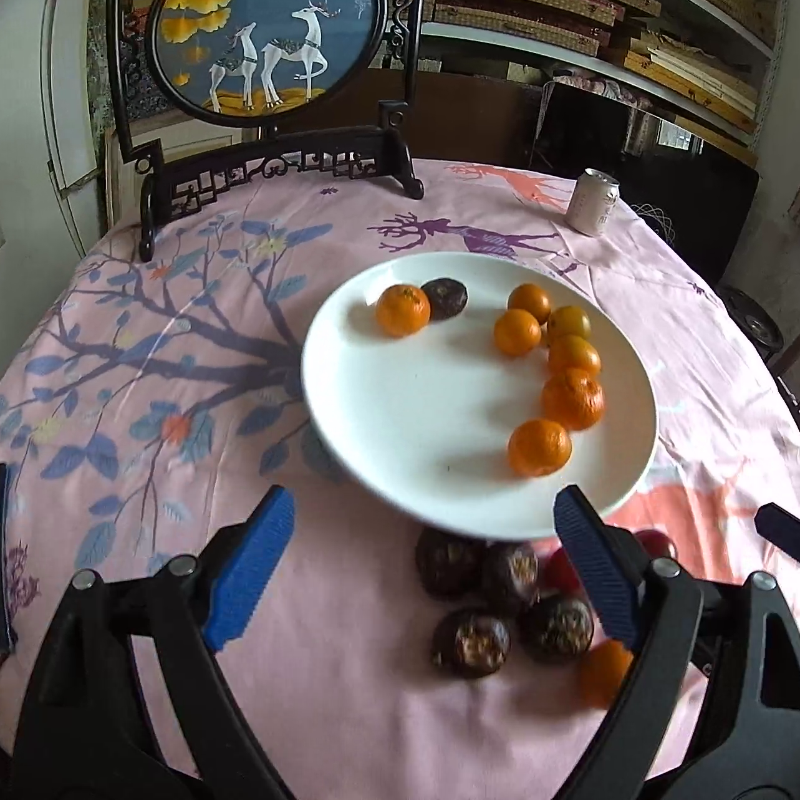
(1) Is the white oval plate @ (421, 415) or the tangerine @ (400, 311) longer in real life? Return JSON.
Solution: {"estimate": "white oval plate"}
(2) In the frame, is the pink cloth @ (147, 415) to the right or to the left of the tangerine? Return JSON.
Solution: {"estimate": "left"}
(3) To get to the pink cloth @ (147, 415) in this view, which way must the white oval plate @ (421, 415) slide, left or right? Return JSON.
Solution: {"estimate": "left"}
